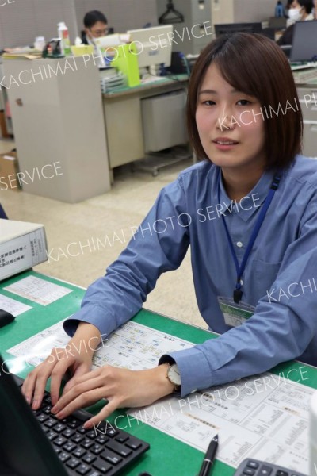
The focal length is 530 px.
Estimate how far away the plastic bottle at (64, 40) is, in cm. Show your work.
Edges: (61, 21), (66, 55)
Real size ≈ 25.9 cm
Size in pixels = sqrt((66 - 61)^2 + (55 - 21)^2) = 34 px
Distance from the camera = focal length * real size / size in pixels = 530 * 25.9 / 34 = 403.7 cm
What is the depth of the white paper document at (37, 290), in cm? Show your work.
Edges: (3, 289), (71, 291)
Real size ≈ 17.3 cm
Size in pixels = sqrt((71 - 3)^2 + (291 - 289)^2) = 68 px
Distance from the camera = focal length * real size / size in pixels = 530 * 17.3 / 68 = 134.8 cm
